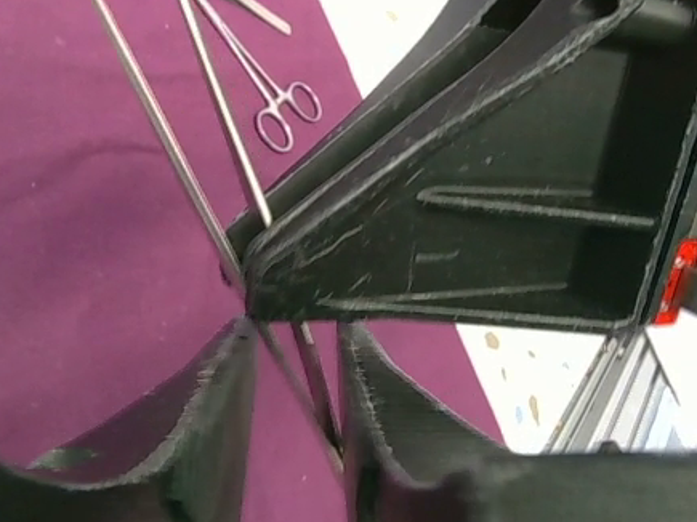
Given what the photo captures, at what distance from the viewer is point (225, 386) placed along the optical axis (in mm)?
103

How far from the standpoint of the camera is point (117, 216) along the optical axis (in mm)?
277

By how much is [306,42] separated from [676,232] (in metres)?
0.343

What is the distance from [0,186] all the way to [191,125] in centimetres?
10.7

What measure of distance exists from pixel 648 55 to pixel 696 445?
2.416ft

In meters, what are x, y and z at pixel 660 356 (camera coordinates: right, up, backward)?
(0.350, -0.106, -0.713)

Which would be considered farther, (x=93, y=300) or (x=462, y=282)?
(x=93, y=300)

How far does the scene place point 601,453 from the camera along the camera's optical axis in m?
0.035

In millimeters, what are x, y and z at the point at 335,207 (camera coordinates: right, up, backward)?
(-2, 9, -109)

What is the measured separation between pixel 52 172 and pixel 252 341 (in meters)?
0.170

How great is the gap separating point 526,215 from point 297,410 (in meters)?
0.224

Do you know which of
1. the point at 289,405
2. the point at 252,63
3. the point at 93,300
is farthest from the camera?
the point at 252,63

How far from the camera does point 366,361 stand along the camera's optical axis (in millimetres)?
113

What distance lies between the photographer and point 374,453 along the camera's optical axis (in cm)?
7.4

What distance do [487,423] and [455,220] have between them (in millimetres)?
348

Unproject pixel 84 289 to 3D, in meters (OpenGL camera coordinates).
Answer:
(-0.110, -0.012, -0.256)

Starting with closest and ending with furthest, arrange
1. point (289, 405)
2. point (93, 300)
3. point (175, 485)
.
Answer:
point (175, 485)
point (93, 300)
point (289, 405)

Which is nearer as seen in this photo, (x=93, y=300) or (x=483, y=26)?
(x=483, y=26)

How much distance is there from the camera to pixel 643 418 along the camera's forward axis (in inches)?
25.30

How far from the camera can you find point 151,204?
292mm

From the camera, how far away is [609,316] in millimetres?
130

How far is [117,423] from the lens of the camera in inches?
3.42

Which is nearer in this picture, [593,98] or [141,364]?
[593,98]
